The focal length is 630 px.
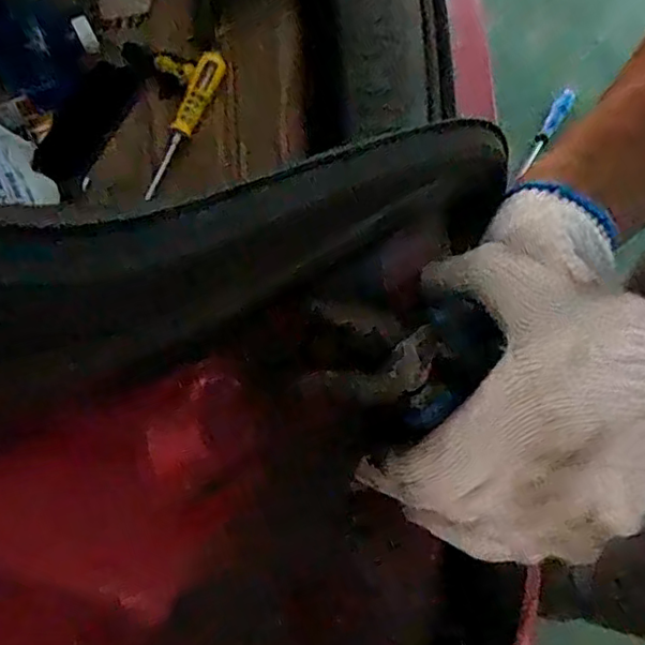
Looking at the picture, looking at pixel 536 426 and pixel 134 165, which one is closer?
pixel 536 426

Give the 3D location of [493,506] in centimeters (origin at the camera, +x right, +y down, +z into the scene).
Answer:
(6.1, 6.7, 23.1)

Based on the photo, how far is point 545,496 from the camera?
0.221 metres

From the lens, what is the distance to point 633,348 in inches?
8.85

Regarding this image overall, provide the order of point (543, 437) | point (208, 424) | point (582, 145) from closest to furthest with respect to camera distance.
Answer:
point (208, 424)
point (543, 437)
point (582, 145)

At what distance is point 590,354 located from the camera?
225mm

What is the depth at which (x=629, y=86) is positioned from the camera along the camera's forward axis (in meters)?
0.351

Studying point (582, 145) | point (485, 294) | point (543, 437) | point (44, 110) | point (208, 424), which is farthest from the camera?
point (44, 110)

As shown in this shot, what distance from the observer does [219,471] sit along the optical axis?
18.3 cm

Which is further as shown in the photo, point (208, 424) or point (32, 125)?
point (32, 125)

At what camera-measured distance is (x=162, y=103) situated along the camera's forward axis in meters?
0.767

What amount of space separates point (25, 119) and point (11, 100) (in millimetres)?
28

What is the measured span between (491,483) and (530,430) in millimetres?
24

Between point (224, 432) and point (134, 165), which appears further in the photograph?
point (134, 165)

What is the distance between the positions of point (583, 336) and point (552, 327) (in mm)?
11

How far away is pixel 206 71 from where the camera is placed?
27.11 inches

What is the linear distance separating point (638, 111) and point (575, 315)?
0.177m

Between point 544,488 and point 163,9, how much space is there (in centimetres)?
72.4

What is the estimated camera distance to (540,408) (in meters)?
0.219

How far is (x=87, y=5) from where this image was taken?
29.81 inches

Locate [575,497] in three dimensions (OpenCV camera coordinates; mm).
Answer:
(87, 61, 222)

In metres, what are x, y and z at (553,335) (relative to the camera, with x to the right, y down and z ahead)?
(0.082, 0.005, 0.232)
